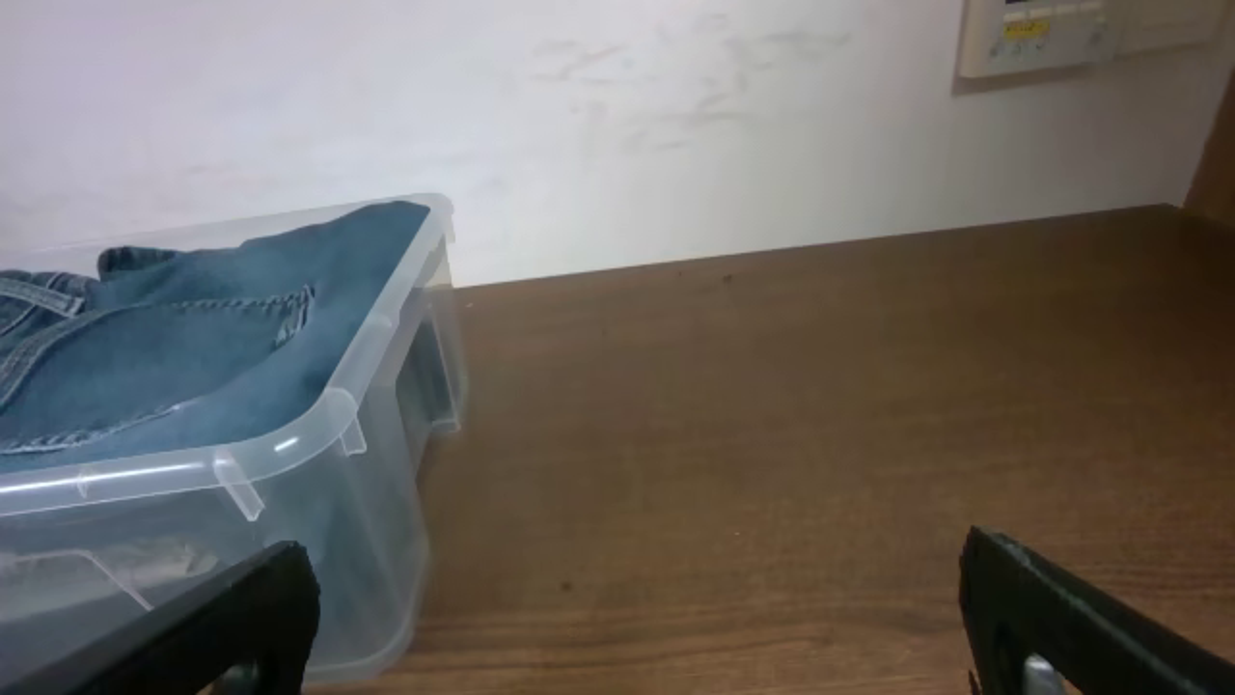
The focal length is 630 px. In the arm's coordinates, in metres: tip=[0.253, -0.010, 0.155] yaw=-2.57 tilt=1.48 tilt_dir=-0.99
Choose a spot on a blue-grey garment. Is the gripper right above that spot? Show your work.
Blue-grey garment: at (174, 356)
Where the gripper would land: below the image
Gap right in the image ≈ -0.240 m
Gap up in the image ≈ 0.213 m
Image right, in the arm's axes = (cos(yaw), sin(yaw)) = (cos(-2.57), sin(-2.57)) = (-0.841, -0.541)
Image up, in the arm's axes = (-sin(yaw), cos(yaw)) = (0.541, -0.841)
Move = gap right × image right + gap up × image up = -0.240 × (-0.841, -0.541) + 0.213 × (0.541, -0.841) = (0.317, -0.049) m
New position = tip + move = (0.253, -0.010) + (0.317, -0.049) = (0.570, -0.059) m
Length of the move = √(0.317² + (-0.049)²) = 0.321 m
Lined up (within 0.02 m)? 0.321 ≥ 0.02, so no
